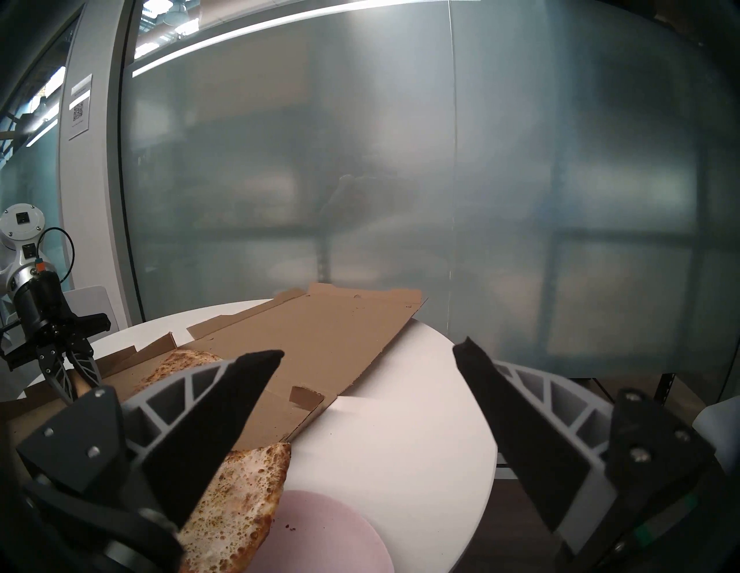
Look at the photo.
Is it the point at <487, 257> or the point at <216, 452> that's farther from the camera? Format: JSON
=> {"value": "point at <487, 257>"}
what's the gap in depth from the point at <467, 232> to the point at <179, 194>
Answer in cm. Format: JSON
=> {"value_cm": 17.5}
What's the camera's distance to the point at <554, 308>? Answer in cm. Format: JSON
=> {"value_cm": 83.8}
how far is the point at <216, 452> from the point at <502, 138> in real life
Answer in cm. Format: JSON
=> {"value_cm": 92.2}
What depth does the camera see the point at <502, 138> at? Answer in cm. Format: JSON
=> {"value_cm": 74.8}
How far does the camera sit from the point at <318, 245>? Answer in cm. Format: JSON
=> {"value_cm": 94.8}
